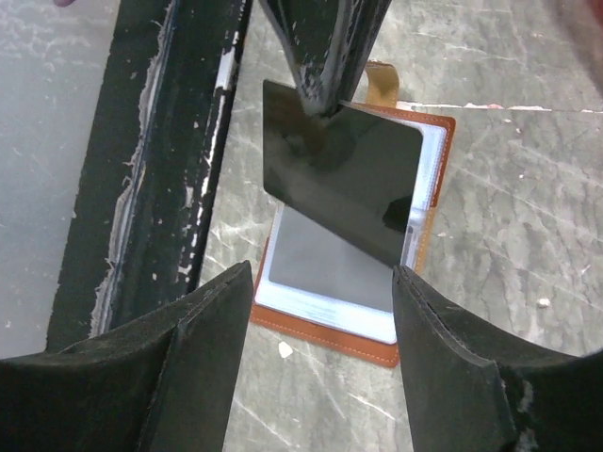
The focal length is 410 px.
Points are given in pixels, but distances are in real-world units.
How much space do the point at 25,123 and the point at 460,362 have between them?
1.407ft

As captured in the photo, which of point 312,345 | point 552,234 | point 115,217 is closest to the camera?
point 552,234

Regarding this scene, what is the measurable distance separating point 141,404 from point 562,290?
0.230m

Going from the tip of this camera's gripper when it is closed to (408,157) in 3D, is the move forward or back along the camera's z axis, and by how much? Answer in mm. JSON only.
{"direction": "back", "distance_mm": 22}

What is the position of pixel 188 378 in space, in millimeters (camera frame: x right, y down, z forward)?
(-24, 32, 89)

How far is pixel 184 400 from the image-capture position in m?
0.087

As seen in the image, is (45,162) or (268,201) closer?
(268,201)

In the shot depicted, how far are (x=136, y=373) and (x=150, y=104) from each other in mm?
307

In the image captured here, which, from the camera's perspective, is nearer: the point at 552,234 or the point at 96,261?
the point at 552,234

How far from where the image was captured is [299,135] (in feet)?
0.534

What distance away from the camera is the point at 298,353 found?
267 millimetres

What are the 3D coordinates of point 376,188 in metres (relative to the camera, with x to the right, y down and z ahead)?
(0.026, -0.013, 0.140)

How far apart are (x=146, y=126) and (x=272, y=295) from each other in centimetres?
17.3

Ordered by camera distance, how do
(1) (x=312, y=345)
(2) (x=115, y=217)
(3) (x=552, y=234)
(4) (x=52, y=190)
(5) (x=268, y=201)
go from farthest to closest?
(4) (x=52, y=190), (2) (x=115, y=217), (5) (x=268, y=201), (1) (x=312, y=345), (3) (x=552, y=234)

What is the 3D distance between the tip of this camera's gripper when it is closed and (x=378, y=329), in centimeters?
11.1

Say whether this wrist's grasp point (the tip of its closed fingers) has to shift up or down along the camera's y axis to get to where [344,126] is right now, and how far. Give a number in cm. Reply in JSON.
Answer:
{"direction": "up", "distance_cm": 5.3}

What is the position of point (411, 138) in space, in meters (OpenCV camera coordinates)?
(0.035, -0.027, 0.126)

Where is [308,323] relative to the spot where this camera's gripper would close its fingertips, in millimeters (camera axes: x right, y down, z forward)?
(-2, 44, 113)

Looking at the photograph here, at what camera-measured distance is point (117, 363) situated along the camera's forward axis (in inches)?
2.55

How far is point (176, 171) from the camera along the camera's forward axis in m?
0.320

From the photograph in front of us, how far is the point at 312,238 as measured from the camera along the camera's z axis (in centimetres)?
26.4

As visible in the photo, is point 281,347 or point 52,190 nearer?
point 281,347

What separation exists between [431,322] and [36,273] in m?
0.355

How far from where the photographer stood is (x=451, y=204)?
9.74 inches

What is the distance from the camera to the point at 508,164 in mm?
239

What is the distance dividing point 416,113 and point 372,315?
0.131m

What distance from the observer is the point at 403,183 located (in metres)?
0.131
